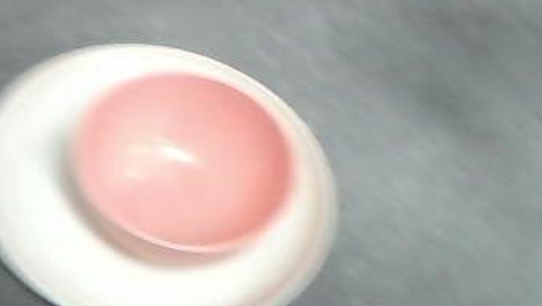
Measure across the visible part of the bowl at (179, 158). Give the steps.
True size ≈ 12.5 cm
Opposite edges: (71, 146), (291, 177)
Size in pixels = √((291 − 71)² + (177 − 146)²) = 222 px
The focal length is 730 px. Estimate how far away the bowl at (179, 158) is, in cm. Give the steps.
Depth = focal length × true size / size in pixels = 730 × 12.5 / 222 = 41.1 cm
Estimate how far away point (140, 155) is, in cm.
44.1
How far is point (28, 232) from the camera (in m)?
0.396
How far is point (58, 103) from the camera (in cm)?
45.3
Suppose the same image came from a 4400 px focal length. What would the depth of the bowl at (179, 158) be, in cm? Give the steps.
Depth = focal length × true size / size in pixels = 4400 × 12.5 / 222 = 247.7 cm
